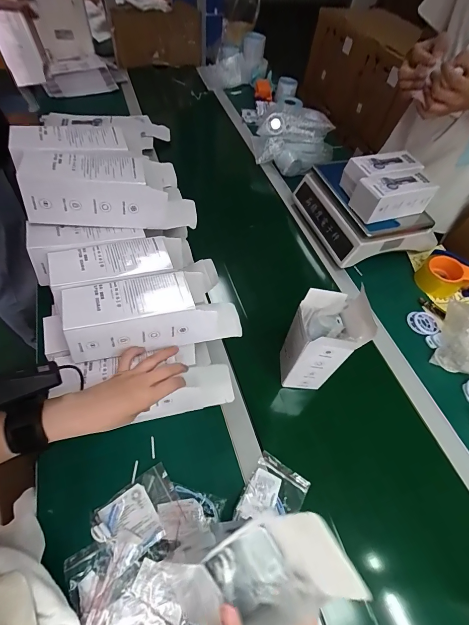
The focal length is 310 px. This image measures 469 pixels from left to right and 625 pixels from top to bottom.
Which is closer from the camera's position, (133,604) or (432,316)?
(133,604)

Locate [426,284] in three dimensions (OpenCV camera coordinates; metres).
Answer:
(0.462, -0.068, 0.757)

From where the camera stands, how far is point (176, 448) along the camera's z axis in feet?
1.740

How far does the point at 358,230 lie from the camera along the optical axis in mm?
708

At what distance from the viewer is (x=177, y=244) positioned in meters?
0.512

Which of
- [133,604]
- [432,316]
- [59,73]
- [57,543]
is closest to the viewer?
[133,604]

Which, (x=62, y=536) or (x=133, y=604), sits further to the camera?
(x=62, y=536)

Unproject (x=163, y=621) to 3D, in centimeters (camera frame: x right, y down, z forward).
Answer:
(-8.7, 37.9, 38.7)

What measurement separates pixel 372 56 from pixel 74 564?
1.946 metres

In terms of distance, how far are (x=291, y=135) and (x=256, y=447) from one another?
2.854 ft

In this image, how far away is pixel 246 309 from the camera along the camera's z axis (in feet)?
3.559

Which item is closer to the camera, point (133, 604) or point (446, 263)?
point (133, 604)

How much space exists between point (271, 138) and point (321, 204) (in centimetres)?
30.5

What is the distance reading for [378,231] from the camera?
69.2 centimetres

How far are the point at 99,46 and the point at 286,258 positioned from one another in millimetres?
1177

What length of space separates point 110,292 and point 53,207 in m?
0.150

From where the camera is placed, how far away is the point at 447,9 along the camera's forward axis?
707 mm

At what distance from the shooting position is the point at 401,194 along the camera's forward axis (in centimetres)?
65.5

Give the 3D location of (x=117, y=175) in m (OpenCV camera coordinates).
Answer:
(-0.168, -0.196, 0.452)

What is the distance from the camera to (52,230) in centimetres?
46.4

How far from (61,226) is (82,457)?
0.353 meters

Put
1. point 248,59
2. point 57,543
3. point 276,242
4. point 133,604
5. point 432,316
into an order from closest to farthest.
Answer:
point 133,604 < point 57,543 < point 432,316 < point 276,242 < point 248,59

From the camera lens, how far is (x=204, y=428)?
54.2 cm
